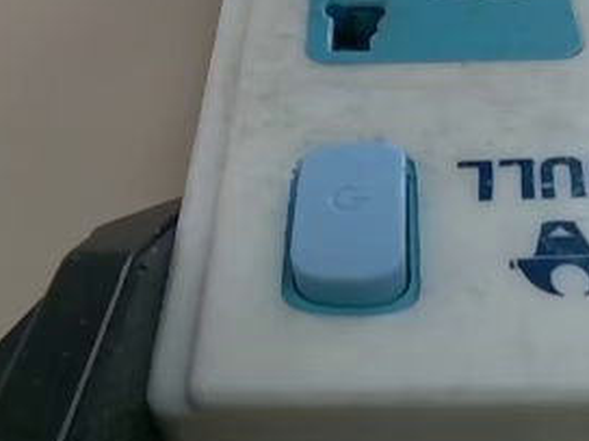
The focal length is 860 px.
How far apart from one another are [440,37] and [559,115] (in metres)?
0.019

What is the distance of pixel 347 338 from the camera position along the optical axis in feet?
0.253

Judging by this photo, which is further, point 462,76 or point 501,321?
point 462,76

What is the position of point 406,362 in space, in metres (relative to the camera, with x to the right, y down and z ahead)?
(0.010, 0.012, 0.075)

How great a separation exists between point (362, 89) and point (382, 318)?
0.031 m

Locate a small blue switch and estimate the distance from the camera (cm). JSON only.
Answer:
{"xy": [351, 225], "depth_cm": 8.2}

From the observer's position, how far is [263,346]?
0.253ft

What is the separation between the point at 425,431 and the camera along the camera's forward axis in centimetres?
7.6

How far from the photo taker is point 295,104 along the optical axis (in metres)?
0.098

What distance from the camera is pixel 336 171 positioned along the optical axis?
0.086m

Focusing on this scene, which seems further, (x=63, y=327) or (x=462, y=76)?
(x=462, y=76)

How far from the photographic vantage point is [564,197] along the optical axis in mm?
84

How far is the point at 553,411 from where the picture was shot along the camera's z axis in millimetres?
72

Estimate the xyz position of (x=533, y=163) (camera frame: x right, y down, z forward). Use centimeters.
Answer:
(2.5, -0.6, 8.8)

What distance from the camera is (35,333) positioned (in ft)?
0.243

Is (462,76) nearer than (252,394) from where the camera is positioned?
No

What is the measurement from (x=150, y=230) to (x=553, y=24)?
0.054 meters

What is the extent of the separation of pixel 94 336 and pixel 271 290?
0.055ft
